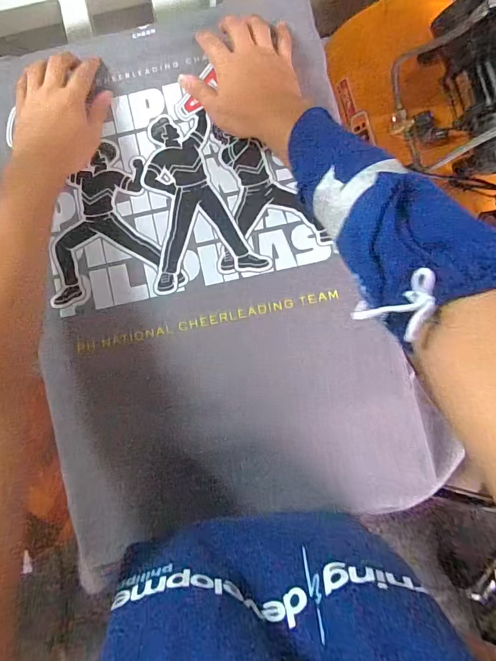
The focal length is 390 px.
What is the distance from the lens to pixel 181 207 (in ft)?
1.375

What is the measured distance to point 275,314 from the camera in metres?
0.450

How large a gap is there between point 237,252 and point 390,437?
0.846ft

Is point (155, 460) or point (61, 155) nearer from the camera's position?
point (61, 155)

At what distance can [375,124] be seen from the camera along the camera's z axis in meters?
0.850

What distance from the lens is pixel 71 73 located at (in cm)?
34.8

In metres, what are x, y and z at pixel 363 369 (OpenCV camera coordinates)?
(0.118, 0.034, 0.468)

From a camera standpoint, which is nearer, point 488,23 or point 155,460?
point 155,460

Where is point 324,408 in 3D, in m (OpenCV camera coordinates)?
(0.076, 0.076, 0.474)

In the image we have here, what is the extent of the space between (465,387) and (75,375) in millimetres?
355

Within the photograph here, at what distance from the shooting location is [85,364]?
0.429 meters

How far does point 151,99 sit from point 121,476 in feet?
1.397

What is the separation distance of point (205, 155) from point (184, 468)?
34.7 centimetres

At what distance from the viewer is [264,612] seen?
288mm

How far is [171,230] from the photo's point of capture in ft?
1.381

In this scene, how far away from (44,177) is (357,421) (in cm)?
41.3

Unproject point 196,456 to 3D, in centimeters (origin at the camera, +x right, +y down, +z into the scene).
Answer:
(-6.2, 13.0, 46.3)

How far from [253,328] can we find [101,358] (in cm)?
17.2

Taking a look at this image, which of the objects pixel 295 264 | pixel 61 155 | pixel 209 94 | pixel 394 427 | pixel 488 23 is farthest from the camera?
pixel 488 23

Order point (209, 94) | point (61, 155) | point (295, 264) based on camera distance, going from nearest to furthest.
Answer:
point (61, 155) < point (209, 94) < point (295, 264)

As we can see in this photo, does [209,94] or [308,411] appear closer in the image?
[209,94]

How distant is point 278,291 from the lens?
44.6cm

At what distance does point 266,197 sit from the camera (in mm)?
430
